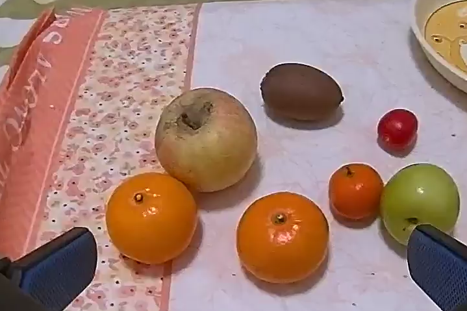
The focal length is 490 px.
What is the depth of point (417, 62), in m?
0.435
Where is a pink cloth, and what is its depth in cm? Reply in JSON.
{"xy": [292, 40], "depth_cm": 46.7}
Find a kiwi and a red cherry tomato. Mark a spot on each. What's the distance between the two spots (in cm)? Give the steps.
Kiwi: pixel (301, 91), depth: about 37.8 cm
Red cherry tomato: pixel (397, 130), depth: about 35.7 cm
Offset across the image: about 7.8 cm
Depth offset = 37.8 - 35.7 = 2.1 cm
Total distance = sqrt(offset across the image^2 + depth offset^2) = sqrt(7.8^2 + 2.1^2) = 8.1 cm
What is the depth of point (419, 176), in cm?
29.4
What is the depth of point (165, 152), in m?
0.323
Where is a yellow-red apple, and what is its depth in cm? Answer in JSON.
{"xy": [206, 138], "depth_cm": 31.6}
